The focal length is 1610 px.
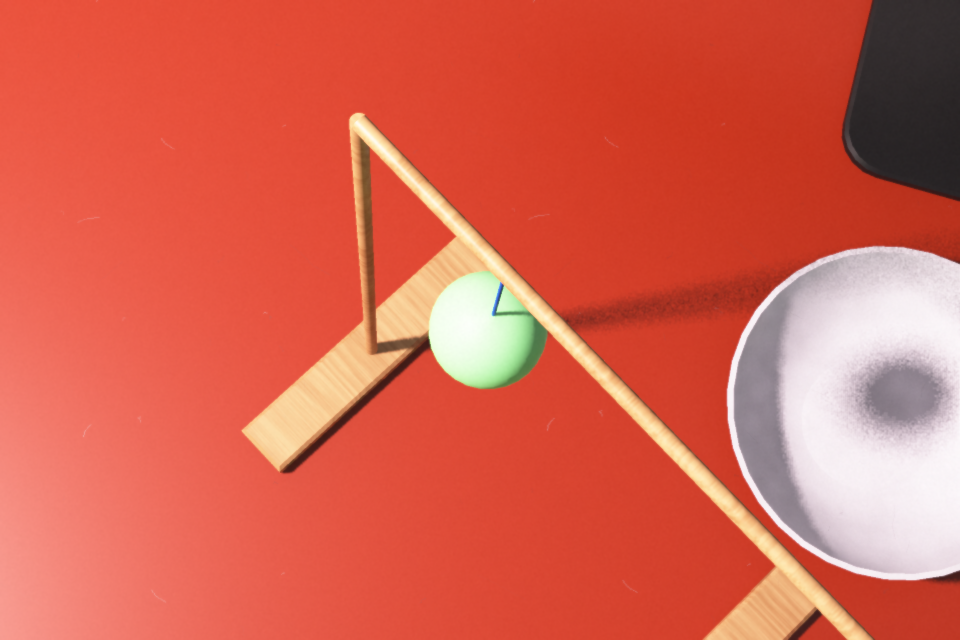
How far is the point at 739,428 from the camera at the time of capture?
0.839 metres

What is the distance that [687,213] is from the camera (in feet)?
2.968

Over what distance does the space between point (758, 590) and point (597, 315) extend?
0.171 metres

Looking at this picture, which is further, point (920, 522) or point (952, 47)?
point (952, 47)

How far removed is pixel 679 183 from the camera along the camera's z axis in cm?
90.8

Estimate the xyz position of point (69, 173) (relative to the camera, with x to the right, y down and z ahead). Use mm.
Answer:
(-227, -81, 890)

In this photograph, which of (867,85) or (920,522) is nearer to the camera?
(920,522)

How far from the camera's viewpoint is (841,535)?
84.8 centimetres

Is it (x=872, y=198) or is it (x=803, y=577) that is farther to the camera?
(x=872, y=198)

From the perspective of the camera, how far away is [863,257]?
0.854 meters

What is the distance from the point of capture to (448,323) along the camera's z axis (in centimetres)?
56.6

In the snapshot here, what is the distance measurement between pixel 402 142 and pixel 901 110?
0.930 ft

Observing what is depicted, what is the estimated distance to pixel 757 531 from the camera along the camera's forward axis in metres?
0.488

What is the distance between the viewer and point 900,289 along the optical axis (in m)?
0.873

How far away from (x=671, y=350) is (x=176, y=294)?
0.273 meters

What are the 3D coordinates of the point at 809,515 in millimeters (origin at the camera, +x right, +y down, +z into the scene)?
(174, 103, 852)

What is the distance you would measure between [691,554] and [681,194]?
0.660 feet
